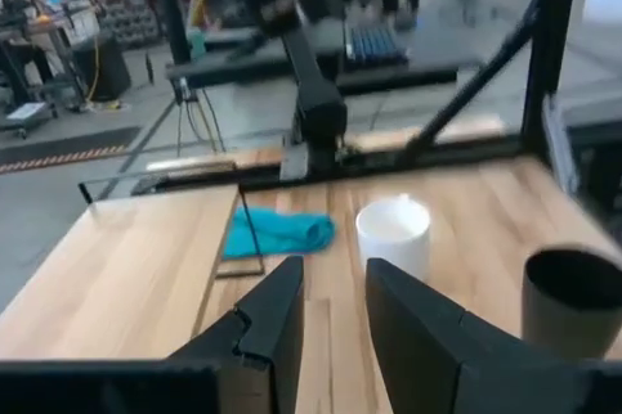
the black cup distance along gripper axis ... 22.2cm.
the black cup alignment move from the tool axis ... 23.8cm right, then 14.1cm down.
